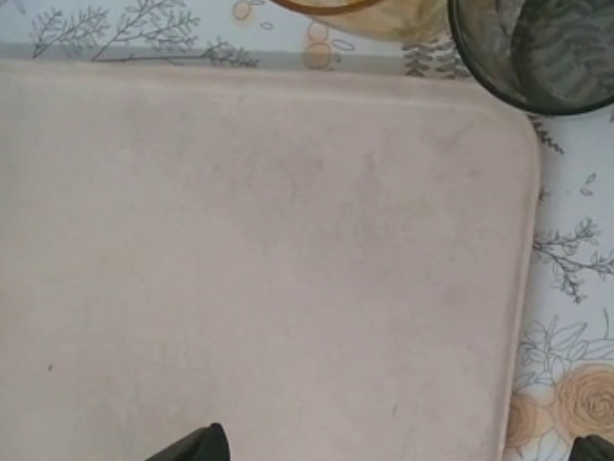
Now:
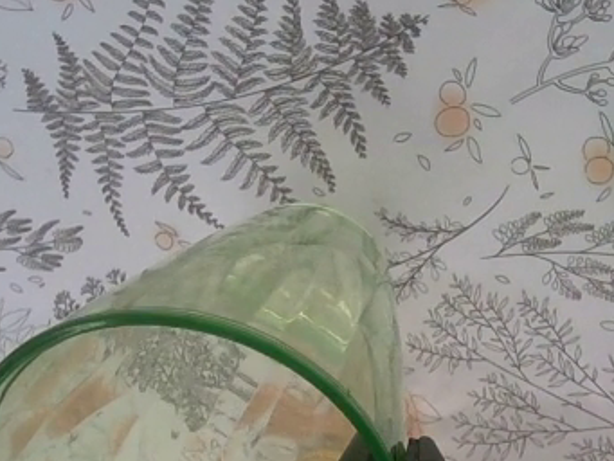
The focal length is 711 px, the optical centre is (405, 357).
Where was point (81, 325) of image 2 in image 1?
out of view
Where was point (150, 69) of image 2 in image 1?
out of view
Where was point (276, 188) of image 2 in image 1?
out of view
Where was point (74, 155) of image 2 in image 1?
out of view
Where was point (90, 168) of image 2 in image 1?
out of view
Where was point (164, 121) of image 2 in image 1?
out of view
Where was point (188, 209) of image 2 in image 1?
out of view
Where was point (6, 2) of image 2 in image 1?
out of view
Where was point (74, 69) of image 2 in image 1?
out of view
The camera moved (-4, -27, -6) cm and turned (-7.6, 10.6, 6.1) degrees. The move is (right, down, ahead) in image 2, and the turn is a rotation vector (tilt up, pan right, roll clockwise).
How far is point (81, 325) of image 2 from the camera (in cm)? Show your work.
In image 1: out of view, so can't triangulate
Estimated depth ≈ 12.1 cm
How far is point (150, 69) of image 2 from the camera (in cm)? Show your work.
In image 1: out of view, so can't triangulate
Estimated depth ≈ 26.9 cm
